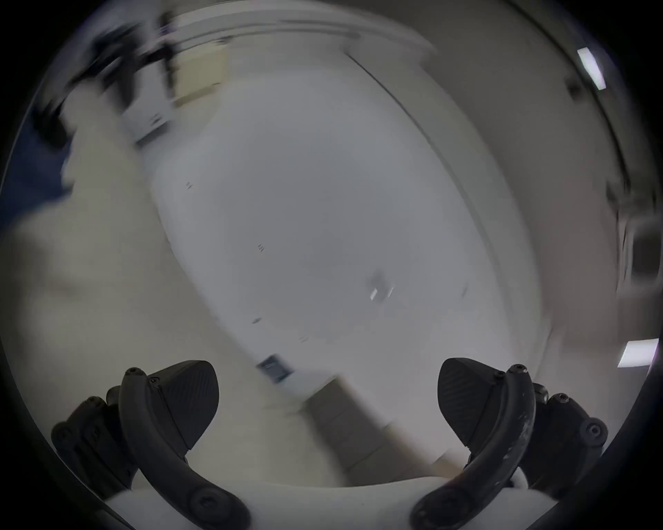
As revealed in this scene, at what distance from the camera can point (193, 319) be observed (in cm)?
66.3

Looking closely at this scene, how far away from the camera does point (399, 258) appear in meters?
1.46

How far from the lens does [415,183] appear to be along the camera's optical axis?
1.63 meters

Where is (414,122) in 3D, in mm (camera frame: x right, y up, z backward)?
(970, 1687, -1773)

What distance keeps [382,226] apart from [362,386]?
121.3 cm

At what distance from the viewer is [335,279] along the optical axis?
4.173 ft

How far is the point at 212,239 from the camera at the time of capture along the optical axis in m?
1.03

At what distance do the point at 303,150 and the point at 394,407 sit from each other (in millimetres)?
2195

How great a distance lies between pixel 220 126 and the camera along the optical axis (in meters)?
1.08

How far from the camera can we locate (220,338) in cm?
79.5

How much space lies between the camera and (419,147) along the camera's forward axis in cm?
173.8

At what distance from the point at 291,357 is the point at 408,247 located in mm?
1188

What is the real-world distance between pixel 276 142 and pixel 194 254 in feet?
3.16

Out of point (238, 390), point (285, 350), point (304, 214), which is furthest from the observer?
point (304, 214)

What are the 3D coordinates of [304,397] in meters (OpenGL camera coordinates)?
(-0.170, -0.830, -1.050)

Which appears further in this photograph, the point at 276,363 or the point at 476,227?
the point at 476,227

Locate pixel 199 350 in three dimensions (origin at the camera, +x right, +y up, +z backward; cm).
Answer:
(-46.1, -29.6, -54.3)

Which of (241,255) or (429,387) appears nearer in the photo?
(241,255)

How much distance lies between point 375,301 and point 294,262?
630 millimetres

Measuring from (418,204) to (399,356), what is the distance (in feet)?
4.32

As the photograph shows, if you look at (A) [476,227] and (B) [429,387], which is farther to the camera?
(A) [476,227]

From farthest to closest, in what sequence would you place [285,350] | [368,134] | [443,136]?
[443,136] → [368,134] → [285,350]

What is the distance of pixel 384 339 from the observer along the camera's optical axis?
4.433 feet
